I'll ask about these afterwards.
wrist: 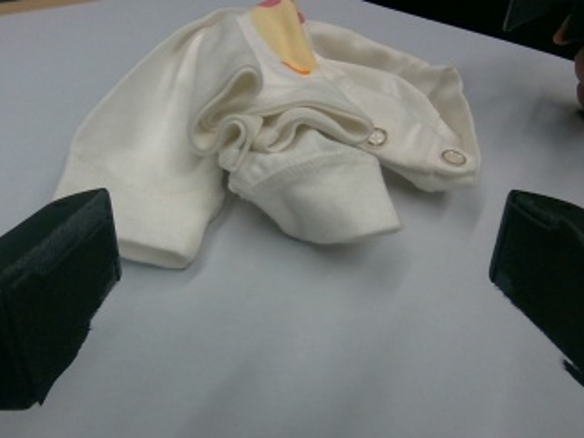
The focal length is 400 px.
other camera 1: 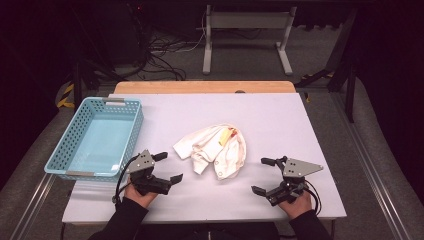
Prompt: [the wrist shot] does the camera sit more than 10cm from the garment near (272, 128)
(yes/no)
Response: Yes.

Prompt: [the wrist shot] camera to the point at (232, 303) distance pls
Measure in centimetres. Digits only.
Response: 15.2

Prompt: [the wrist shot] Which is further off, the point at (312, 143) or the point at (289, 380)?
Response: point at (312, 143)

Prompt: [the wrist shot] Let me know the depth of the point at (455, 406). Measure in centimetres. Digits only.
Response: 13.6

